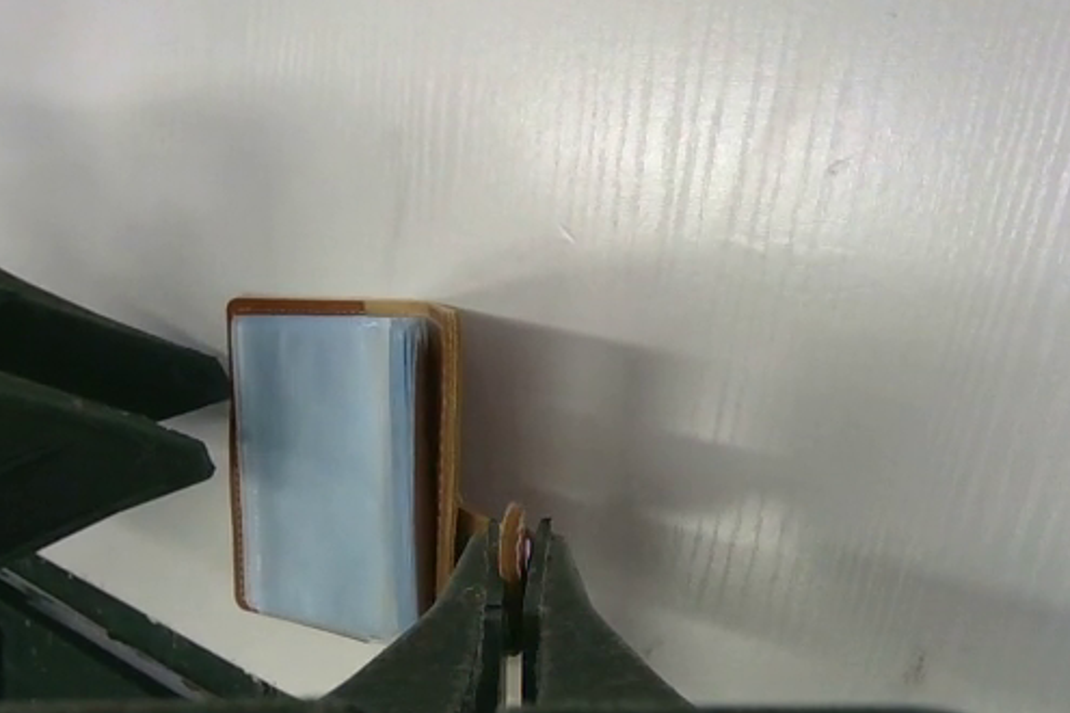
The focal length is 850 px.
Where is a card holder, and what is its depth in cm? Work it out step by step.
Location: (344, 385)
Edge pixels: (343, 301), (343, 631)
Apparent span = 631 - 301 = 330 px
Actual span ≈ 9.6 cm
Depth = focal length * actual span / apparent span = 850 * 9.6 / 330 = 24.7 cm
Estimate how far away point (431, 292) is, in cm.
23.1
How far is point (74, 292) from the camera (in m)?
0.324
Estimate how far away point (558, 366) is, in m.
0.213
